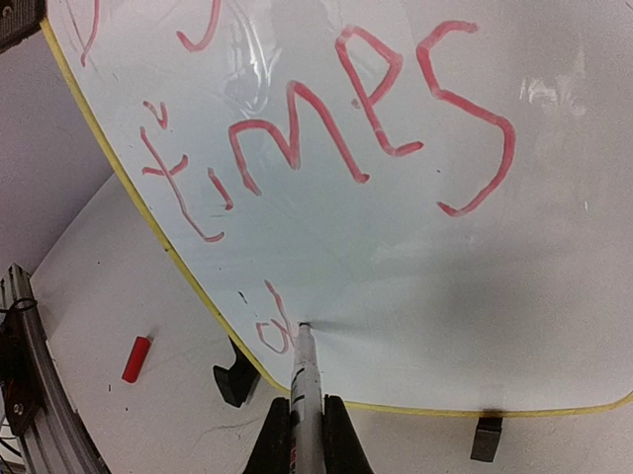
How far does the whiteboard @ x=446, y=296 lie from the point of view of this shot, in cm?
Roughly 10.5 centimetres.
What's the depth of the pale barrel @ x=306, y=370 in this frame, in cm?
Roughly 11.1 centimetres.
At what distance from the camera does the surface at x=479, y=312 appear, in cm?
Roughly 10.4 centimetres.
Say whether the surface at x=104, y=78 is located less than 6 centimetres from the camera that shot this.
No.
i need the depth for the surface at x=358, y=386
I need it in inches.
Roughly 6.5 inches.
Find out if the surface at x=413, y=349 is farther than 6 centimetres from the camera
Yes.
